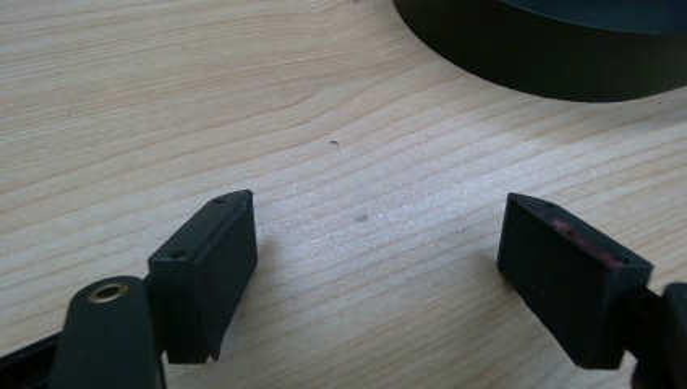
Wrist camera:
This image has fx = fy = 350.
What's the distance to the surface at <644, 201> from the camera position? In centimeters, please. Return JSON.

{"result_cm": 11.9}

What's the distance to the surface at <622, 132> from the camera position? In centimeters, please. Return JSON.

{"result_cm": 13.3}

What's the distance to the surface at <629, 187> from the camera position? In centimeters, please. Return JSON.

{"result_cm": 12.2}

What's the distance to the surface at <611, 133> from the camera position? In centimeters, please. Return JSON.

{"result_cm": 13.3}

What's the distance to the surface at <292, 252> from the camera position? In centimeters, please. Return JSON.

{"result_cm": 11.1}

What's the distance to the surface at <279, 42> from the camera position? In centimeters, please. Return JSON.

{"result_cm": 15.5}

